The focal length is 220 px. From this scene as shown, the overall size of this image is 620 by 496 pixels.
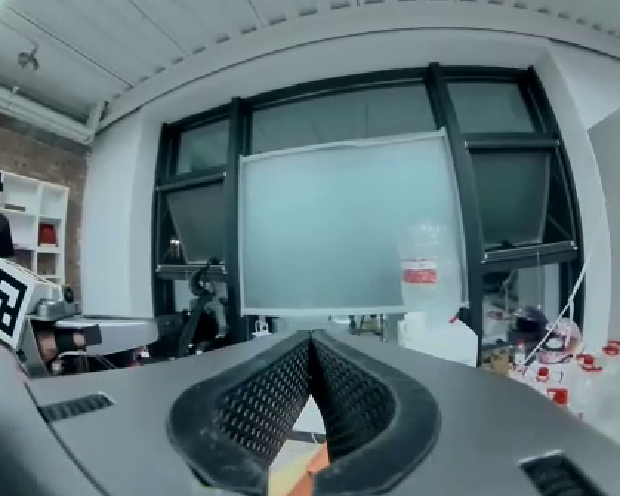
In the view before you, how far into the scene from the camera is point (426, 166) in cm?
139.0

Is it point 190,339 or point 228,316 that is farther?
point 228,316

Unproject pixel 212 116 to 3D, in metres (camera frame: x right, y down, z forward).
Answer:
(-0.951, -1.239, 1.827)

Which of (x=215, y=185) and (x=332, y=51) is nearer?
(x=332, y=51)

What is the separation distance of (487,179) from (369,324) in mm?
1379

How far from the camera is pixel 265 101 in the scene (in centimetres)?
168.8

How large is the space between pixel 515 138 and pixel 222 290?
2.530m

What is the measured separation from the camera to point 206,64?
4.501 feet

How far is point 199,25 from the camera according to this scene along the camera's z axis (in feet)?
3.581

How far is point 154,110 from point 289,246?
184.9 cm

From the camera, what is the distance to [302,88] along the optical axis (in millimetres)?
1570

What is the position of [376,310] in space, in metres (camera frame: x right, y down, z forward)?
(0.449, 0.430, 1.484)

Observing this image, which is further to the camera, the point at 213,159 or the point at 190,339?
the point at 213,159

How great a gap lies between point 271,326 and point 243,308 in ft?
0.888

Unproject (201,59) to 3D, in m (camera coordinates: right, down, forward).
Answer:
(-0.915, -1.521, 1.367)

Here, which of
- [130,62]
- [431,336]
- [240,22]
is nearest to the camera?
[431,336]

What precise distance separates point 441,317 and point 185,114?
8.410 ft

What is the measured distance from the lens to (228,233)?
1684 millimetres

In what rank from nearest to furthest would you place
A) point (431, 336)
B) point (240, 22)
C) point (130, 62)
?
point (431, 336)
point (240, 22)
point (130, 62)

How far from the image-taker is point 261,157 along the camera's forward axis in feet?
5.534

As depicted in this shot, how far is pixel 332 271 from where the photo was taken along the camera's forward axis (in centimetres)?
156.2

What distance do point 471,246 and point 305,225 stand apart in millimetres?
1130

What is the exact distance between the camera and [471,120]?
1.354 m
